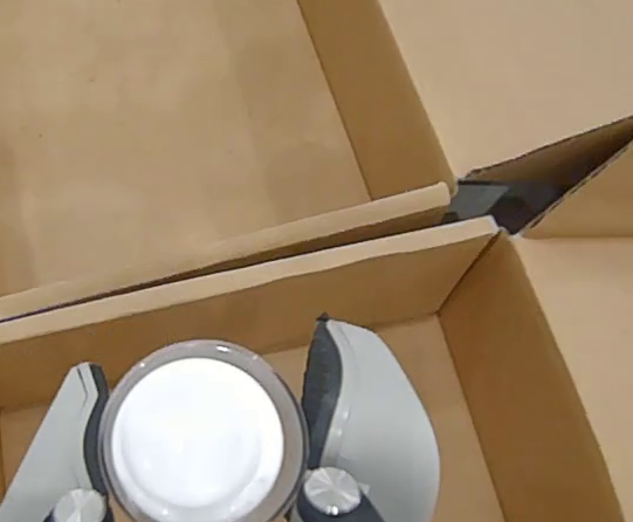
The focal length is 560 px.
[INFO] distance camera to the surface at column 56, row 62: 31 centimetres
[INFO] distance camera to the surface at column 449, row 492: 22 centimetres
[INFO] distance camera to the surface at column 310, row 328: 23 centimetres
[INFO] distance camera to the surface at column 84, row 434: 10 centimetres
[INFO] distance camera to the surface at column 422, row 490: 10 centimetres
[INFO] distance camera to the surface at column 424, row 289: 23 centimetres
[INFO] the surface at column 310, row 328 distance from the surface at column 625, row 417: 11 centimetres
